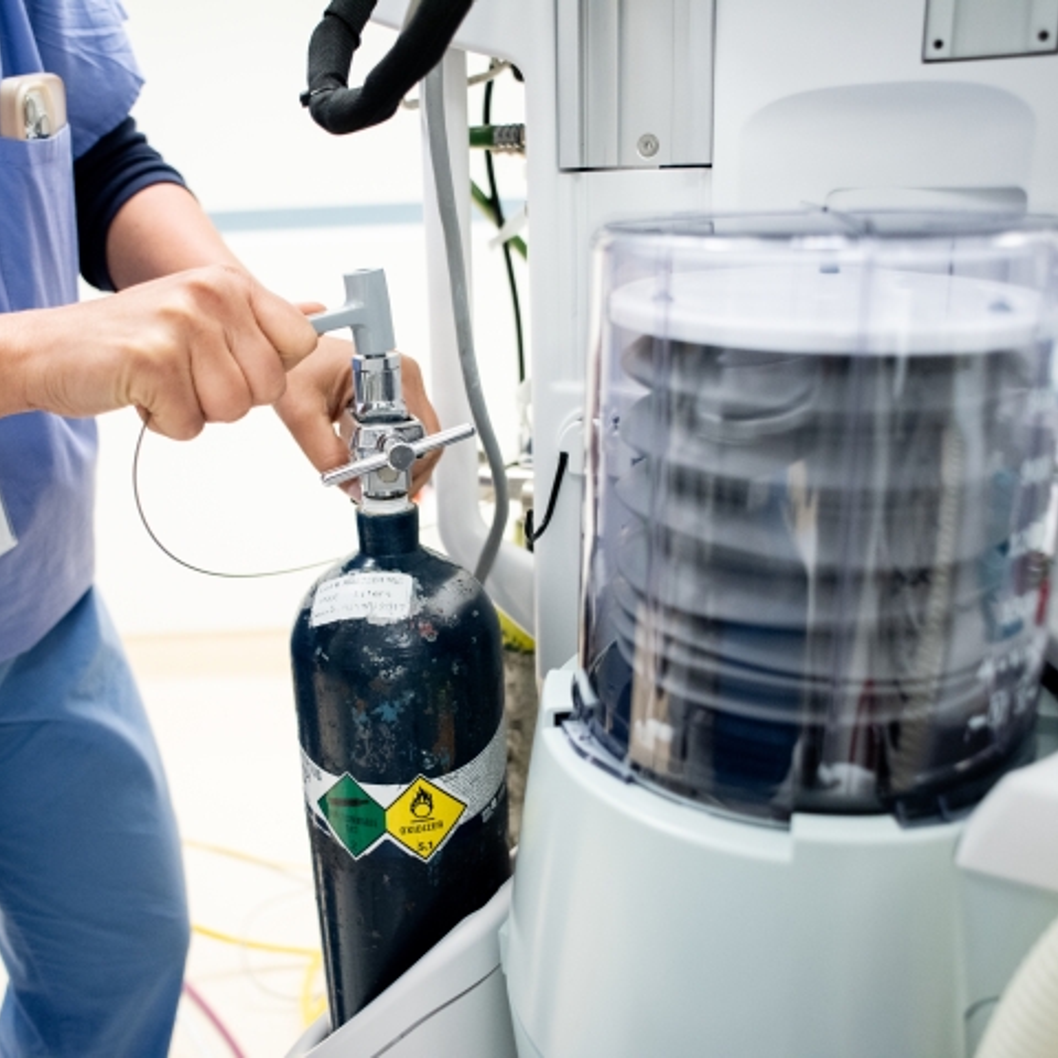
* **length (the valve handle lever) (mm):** 83
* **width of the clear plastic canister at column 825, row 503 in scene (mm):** 195
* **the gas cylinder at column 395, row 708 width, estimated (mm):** 108
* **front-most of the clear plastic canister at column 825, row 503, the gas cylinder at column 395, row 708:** clear plastic canister
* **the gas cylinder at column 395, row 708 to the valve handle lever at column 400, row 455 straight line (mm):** 131
